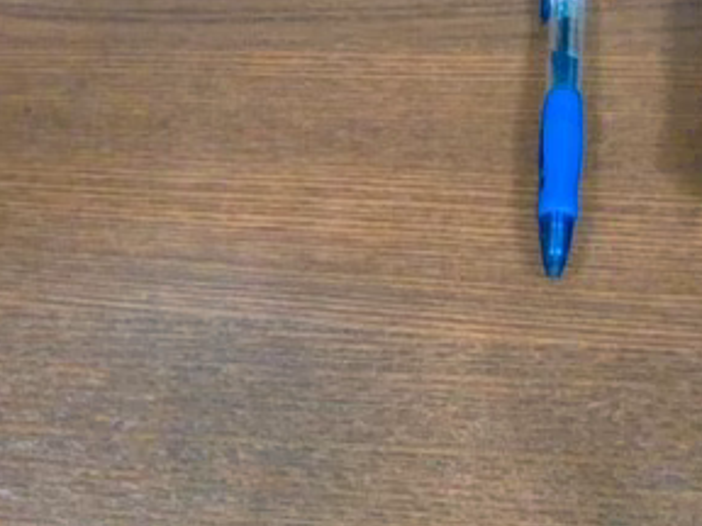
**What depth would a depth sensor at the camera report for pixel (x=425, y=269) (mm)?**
Roughly 214 millimeters from the viewpoint.

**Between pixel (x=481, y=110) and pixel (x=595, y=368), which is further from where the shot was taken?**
Looks like pixel (x=481, y=110).

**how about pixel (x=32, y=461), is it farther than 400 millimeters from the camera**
No.

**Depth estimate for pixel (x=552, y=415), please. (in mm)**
I'd say 190 millimeters.

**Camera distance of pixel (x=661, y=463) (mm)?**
The camera is 180 millimeters from pixel (x=661, y=463).

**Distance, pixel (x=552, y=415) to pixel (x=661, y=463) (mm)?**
27 millimeters or so.

